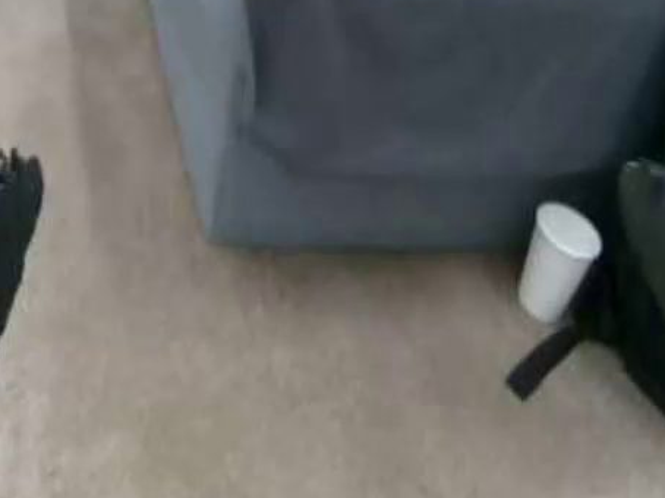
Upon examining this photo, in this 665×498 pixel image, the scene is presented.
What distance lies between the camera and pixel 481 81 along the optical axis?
69.2 cm

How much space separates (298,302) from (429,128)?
19.5 cm

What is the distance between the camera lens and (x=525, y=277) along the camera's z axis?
0.838m

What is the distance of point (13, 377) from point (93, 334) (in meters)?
0.078

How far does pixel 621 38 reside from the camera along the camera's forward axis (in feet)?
2.414

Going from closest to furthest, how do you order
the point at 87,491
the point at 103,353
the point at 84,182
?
1. the point at 87,491
2. the point at 103,353
3. the point at 84,182

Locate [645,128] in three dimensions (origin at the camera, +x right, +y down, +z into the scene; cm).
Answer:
(34.4, -10.2, 81.4)

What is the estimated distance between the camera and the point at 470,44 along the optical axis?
26.27 inches

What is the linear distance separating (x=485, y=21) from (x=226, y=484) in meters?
0.385

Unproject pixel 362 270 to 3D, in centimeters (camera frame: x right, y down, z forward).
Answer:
(3.2, 1.7, 82.0)

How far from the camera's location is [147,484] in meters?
0.572

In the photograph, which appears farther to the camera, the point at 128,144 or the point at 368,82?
the point at 128,144

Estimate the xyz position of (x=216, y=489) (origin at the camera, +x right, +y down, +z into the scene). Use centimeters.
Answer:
(-9.6, 14.7, 58.9)

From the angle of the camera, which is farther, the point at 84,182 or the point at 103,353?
the point at 84,182

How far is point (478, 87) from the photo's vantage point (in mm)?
693

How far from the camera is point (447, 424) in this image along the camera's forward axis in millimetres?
710

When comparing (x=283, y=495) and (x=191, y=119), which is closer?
(x=283, y=495)

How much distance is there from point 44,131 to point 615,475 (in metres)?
0.676

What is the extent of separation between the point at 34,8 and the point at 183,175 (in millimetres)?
355

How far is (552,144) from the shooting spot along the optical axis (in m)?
0.770

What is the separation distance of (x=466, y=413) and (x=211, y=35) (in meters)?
0.374

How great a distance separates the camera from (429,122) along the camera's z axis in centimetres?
69.1

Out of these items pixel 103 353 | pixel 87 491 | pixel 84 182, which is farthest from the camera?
pixel 84 182
